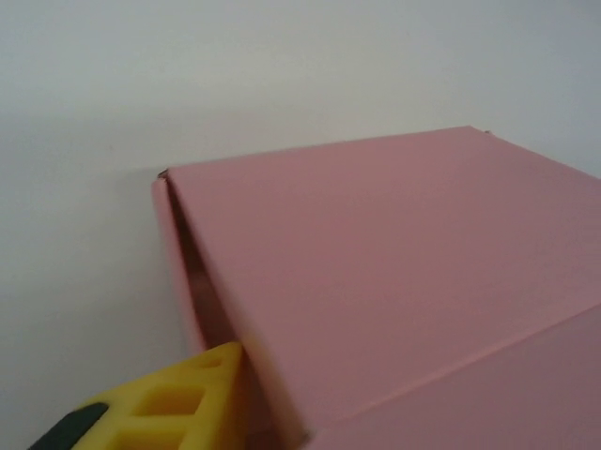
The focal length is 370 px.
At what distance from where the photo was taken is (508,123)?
0.839 feet

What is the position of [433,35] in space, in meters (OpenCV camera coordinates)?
(0.105, -0.146, 0.281)

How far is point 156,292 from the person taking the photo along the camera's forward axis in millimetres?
142

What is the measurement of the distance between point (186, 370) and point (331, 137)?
0.156 m

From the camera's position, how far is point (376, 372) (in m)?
0.073

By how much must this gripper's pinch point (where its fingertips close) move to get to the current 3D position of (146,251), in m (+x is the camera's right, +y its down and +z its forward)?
(-0.063, -0.024, 0.055)

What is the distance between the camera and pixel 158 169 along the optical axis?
0.167 meters

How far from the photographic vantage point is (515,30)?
32.1 cm

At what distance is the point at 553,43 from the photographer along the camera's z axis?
0.330 m

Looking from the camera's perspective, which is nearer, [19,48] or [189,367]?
[189,367]

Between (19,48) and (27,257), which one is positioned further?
(19,48)

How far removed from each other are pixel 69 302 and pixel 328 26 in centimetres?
22.6

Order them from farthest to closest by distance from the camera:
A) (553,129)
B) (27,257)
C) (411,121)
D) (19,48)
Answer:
(553,129) → (411,121) → (19,48) → (27,257)

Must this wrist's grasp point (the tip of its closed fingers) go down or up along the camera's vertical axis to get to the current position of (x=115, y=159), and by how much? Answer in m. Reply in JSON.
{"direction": "up", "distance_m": 0.064}

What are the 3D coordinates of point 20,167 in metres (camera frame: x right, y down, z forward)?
(-0.114, -0.024, 0.150)

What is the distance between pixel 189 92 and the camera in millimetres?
191

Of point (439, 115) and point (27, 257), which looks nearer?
point (27, 257)

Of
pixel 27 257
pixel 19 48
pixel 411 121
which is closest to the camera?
pixel 27 257

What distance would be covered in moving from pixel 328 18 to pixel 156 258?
0.672ft

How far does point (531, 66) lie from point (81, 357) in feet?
1.201

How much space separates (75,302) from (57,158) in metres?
0.065

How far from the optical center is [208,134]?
0.183 m

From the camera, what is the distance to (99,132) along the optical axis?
16.7 cm

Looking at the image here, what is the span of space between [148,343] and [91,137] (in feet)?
0.317

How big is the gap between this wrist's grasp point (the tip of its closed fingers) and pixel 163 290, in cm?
7.4

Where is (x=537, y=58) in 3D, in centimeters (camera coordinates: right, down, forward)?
(20.4, -14.2, 31.0)

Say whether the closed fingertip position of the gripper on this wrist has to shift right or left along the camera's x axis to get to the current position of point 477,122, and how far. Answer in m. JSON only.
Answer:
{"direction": "right", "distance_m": 0.120}
